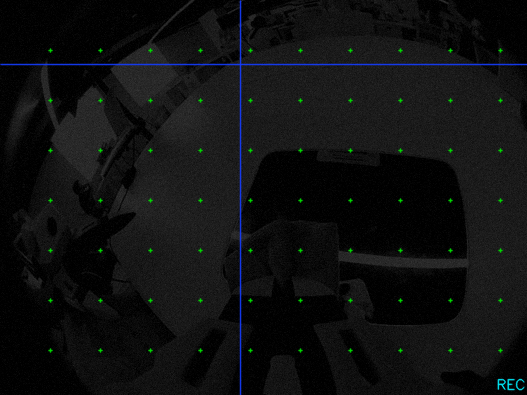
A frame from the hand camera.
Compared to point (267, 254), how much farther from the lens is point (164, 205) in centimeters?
About 14.6 cm
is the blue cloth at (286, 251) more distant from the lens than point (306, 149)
No
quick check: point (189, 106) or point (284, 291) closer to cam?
Point (284, 291)
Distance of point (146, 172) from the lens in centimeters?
About 39.7 cm
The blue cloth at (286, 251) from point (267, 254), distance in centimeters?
About 1.5 cm
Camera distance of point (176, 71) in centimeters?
About 341.2 cm
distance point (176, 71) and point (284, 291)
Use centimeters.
About 584.0 cm
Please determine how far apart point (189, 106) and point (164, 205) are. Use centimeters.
About 53.2 cm
